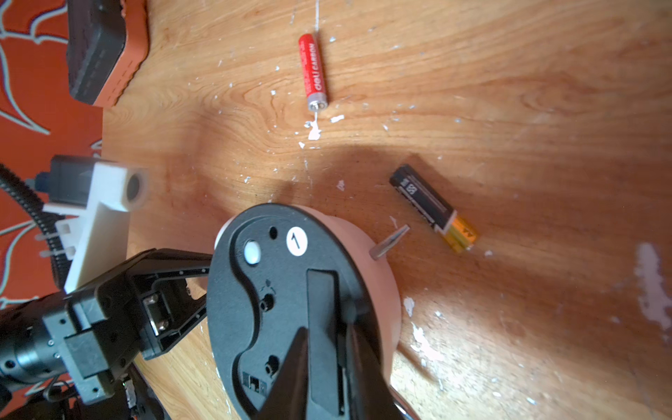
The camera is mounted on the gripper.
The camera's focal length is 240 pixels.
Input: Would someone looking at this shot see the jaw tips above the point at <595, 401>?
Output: Yes.
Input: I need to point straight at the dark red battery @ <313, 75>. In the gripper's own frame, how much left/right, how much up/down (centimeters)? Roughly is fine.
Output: Move the gripper 1cm to the left and 9cm up.
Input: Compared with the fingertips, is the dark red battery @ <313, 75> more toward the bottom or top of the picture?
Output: The dark red battery @ <313, 75> is closer to the top edge than the fingertips.
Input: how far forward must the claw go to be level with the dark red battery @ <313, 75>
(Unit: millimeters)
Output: Roughly 117mm.
